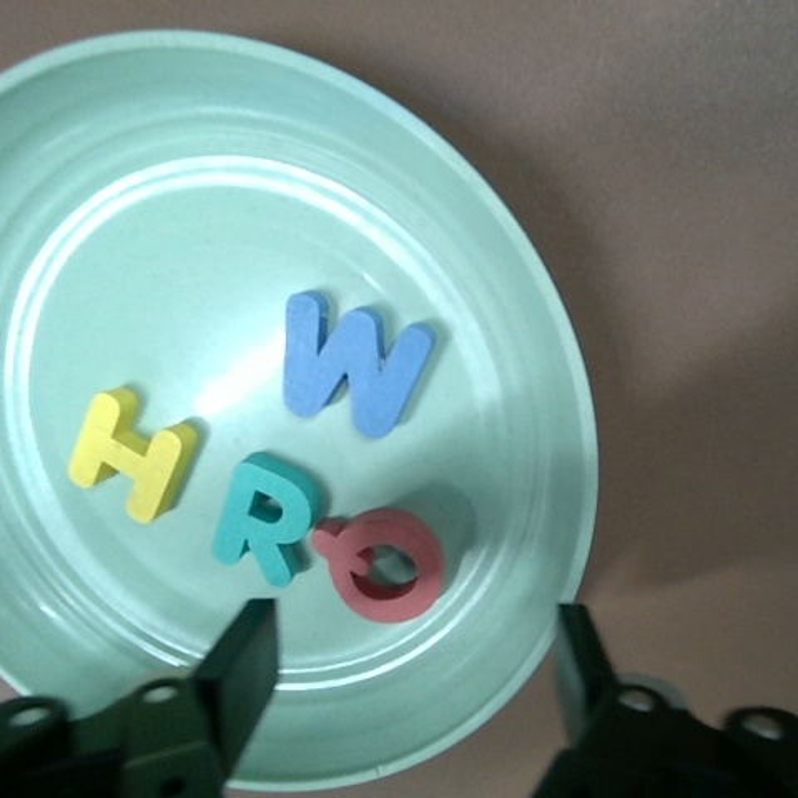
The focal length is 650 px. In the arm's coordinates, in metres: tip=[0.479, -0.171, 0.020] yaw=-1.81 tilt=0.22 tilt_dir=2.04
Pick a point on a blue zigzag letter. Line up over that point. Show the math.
Blue zigzag letter: at (321, 361)
Where the gripper would land: (430, 614)
Gap right in the picture: about -0.026 m
Gap up in the picture: about 0.072 m
Picture right, in the arm's axes = (cos(yaw), sin(yaw)) = (cos(-1.81), sin(-1.81)) = (-0.237, -0.972)
Picture up, in the arm's axes = (-sin(yaw), cos(yaw)) = (0.972, -0.237)
Move = gap right * picture right + gap up * picture up = -0.026 * (-0.237, -0.972) + 0.072 * (0.972, -0.237) = (0.076, 0.008) m
Target = tip + move = (0.479, -0.171) + (0.076, 0.008) = (0.555, -0.163) m
Distance to move = sqrt(0.076^2 + 0.008^2) = 0.076 m
Lined up before moving (within 0.02 m)? 0.076 >= 0.02, so no
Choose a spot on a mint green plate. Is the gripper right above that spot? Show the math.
Mint green plate: at (132, 198)
Where the gripper would land: (430, 614)
Gap right in the picture: about -0.078 m
Gap up in the picture: about 0.115 m
Picture right, in the arm's axes = (cos(yaw), sin(yaw)) = (cos(-1.81), sin(-1.81)) = (-0.237, -0.972)
Picture up, in the arm's axes = (-sin(yaw), cos(yaw)) = (0.972, -0.237)
Move = gap right * picture right + gap up * picture up = -0.078 * (-0.237, -0.972) + 0.115 * (0.972, -0.237) = (0.130, 0.049) m
Target = tip + move = (0.479, -0.171) + (0.130, 0.049) = (0.609, -0.122) m
Distance to move = sqrt(0.130^2 + 0.049^2) = 0.139 m
Lined up (within 0.02 m)? 0.139 >= 0.02, so no
